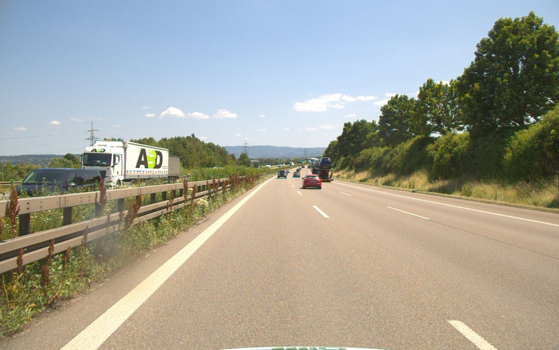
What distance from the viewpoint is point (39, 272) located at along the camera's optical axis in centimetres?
627

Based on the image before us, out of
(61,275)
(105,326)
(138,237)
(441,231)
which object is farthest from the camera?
(441,231)

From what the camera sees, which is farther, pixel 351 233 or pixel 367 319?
pixel 351 233

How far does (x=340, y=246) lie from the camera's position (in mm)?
10128

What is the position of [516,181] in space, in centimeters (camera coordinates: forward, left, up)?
(3478, -1718, -64)

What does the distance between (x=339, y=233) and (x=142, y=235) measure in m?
5.27

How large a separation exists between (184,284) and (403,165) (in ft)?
212

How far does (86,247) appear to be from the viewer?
663 cm

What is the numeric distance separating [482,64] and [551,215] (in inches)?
1088

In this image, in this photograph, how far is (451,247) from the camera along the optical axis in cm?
1031

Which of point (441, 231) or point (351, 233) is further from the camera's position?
point (441, 231)

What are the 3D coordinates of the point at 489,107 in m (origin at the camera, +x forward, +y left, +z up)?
(43.61, -19.08, 5.72)

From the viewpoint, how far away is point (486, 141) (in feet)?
141

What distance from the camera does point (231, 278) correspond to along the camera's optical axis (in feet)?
22.9

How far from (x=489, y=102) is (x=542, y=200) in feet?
61.4

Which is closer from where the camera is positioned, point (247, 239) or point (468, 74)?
point (247, 239)

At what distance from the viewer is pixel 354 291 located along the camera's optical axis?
6.23 meters

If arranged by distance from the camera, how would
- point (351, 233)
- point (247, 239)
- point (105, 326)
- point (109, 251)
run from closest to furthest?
point (105, 326) < point (109, 251) < point (247, 239) < point (351, 233)

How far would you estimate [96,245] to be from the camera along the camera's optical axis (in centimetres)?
836

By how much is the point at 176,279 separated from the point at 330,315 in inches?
102

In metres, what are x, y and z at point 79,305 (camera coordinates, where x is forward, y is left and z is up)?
(5.46, 2.37, -1.48)

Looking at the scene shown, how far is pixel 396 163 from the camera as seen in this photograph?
241 feet

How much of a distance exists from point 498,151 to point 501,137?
5.96 ft
